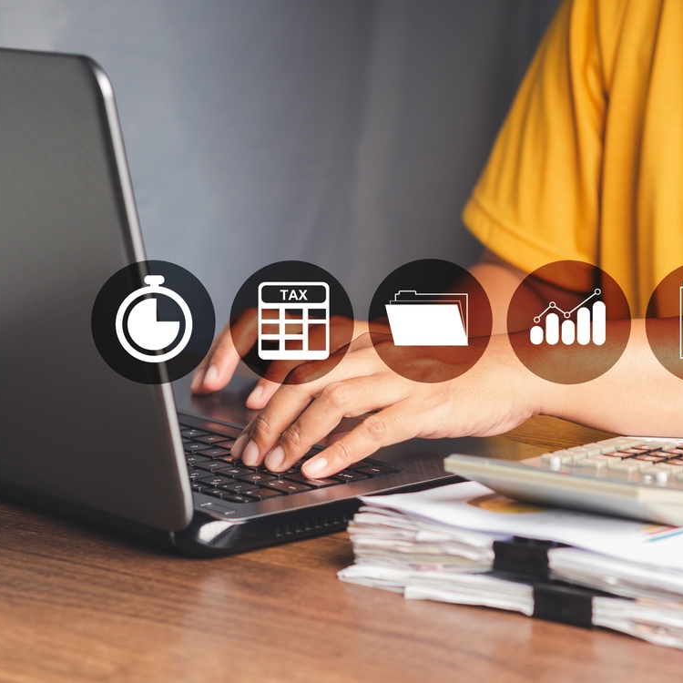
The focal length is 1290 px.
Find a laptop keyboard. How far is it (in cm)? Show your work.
Location: (256, 479)
Edges: (188, 464), (398, 470)
Size in pixels = sqrt((398 - 188)^2 + (470 - 464)^2) = 210 px
Physical size: about 11.5 cm
Depth = focal length * physical size / size in pixels = 1290 * 11.5 / 210 = 70.6 cm
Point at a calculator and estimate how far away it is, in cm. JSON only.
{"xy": [632, 477], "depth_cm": 58.3}
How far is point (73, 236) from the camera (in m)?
0.580
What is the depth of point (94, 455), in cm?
61.9
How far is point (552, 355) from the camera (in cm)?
82.4
